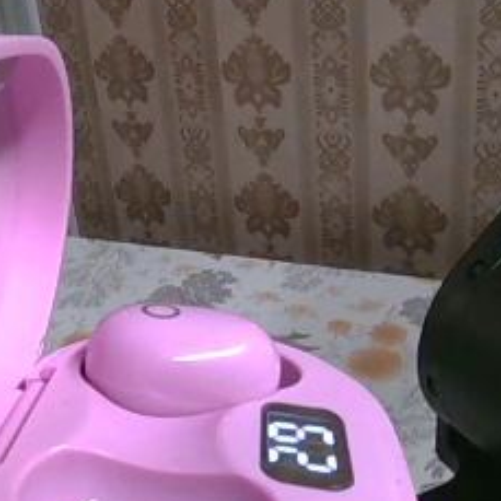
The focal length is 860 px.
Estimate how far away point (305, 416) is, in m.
0.085
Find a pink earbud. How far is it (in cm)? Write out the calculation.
Location: (154, 359)
Edge pixels: (86, 359), (278, 359)
Size in pixels = 278 - 86 = 192 px
Physical size: about 2.1 cm
Depth = focal length * physical size / size in pixels = 860 * 2.1 / 192 = 9.4 cm
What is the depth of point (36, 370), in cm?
9.2
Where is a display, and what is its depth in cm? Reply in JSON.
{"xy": [305, 453], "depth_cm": 7.9}
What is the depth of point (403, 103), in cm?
73.7
